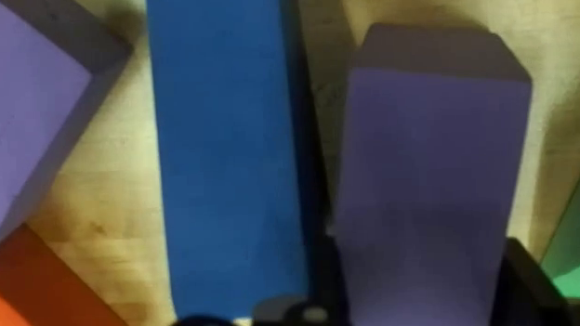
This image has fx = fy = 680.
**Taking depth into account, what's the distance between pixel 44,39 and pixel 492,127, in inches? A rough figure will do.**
~5 inches

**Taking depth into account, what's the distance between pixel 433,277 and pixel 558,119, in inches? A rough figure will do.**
~4 inches

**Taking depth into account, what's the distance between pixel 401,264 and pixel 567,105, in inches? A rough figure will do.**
~4 inches

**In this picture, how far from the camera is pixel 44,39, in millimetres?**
~185 millimetres

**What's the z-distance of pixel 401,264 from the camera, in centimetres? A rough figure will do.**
~15 centimetres

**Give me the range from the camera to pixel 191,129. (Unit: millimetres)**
~178 millimetres

